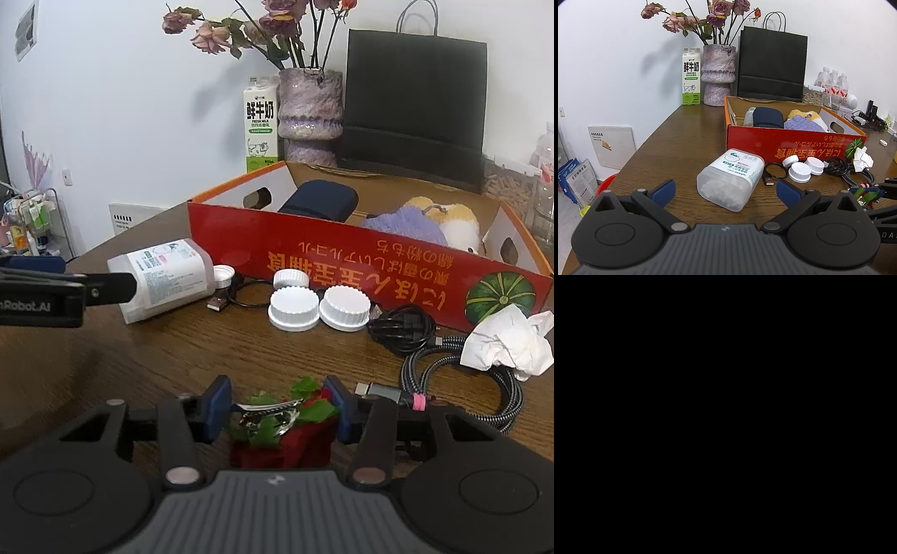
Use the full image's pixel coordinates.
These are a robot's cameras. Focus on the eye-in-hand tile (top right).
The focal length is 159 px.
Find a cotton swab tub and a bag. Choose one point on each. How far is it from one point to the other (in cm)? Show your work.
Cotton swab tub: at (730, 180), depth ~ 17.6 cm
Bag: at (771, 65), depth ~ 52.4 cm
Gap in the image plane ~ 36.6 cm
Depth gap = 52.4 - 17.6 = 34.8 cm
Distance = sqrt(gap in the image plane**2 + depth gap**2) = sqrt(36.6**2 + 34.8**2) = 50.5 cm
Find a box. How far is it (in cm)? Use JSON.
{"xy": [791, 146], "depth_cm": 26.0}
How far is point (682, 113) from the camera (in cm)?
51.9
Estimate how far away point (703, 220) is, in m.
0.171
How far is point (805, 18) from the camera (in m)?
0.491
